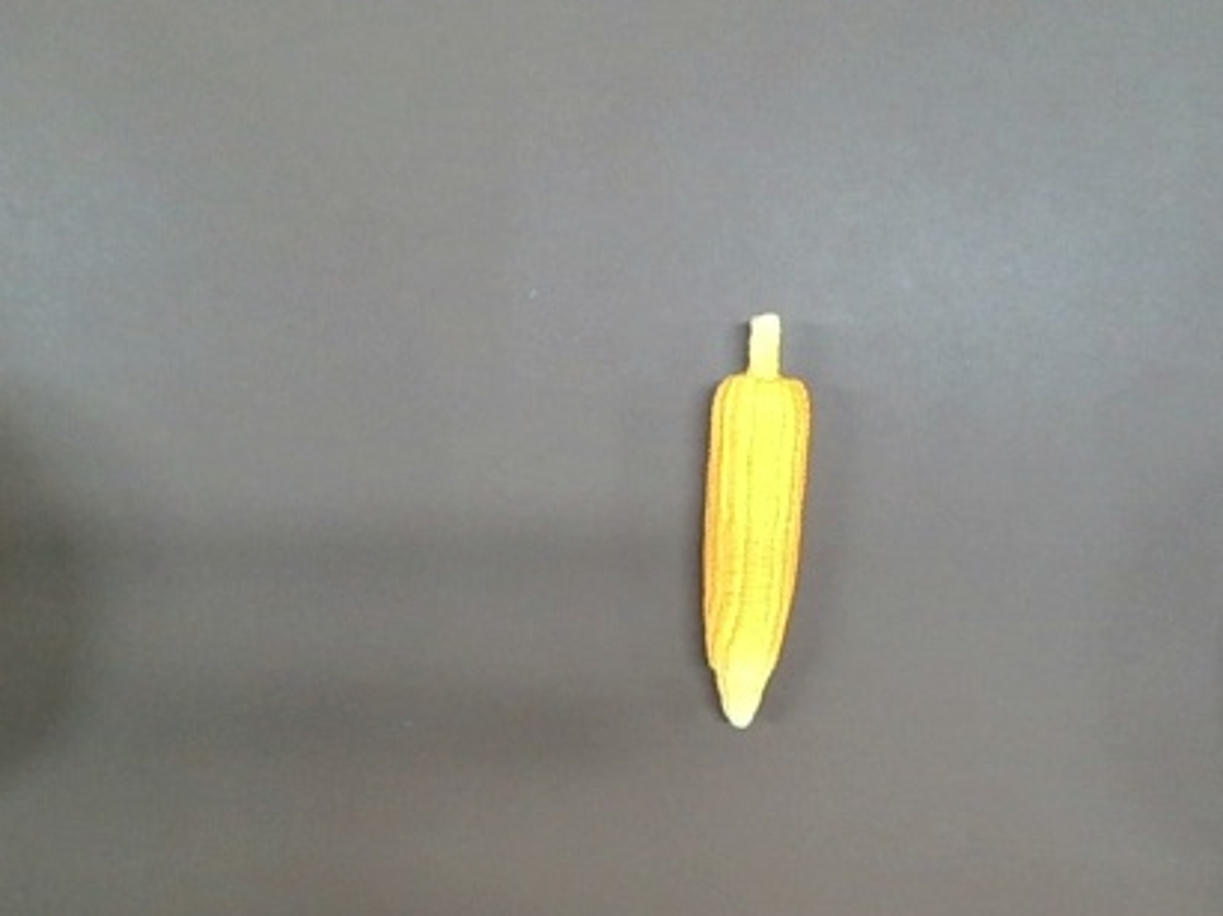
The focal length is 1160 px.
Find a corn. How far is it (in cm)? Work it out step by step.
Pixel: (763, 408)
Edge pixels: (740, 727), (767, 317)
Apparent size = √((767 - 740)² + (727 - 317)²) = 411 px
Real size ≈ 20.5 cm
Distance = focal length · real size / apparent size = 1160 · 20.5 / 411 = 57.9 cm
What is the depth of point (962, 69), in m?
0.562
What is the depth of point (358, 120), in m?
0.576
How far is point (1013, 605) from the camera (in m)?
0.605
